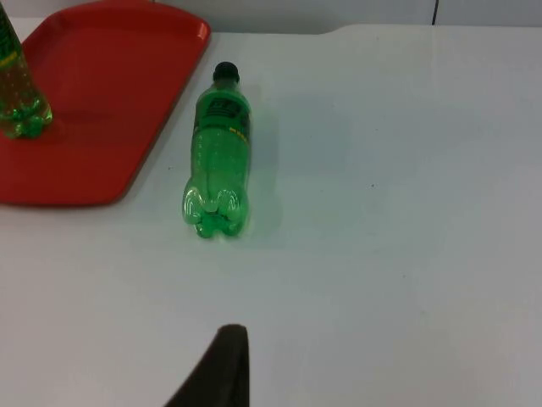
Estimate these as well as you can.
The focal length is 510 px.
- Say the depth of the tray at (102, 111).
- 63.3 centimetres
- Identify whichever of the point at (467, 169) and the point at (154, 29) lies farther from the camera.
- the point at (154, 29)
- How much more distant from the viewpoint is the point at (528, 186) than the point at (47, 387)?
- 10.3 centimetres
